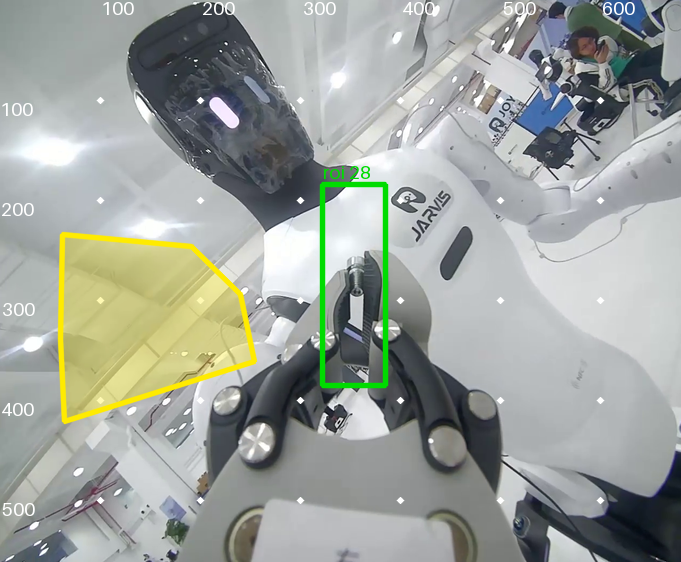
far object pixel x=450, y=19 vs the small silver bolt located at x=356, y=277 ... pixel x=450, y=19
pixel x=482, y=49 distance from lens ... 4.46 m
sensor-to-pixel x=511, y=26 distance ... 4.28 m
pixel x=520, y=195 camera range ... 0.47 m
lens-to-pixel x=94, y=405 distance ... 4.26 m
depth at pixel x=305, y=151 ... 0.33 m
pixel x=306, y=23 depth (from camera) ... 3.01 m
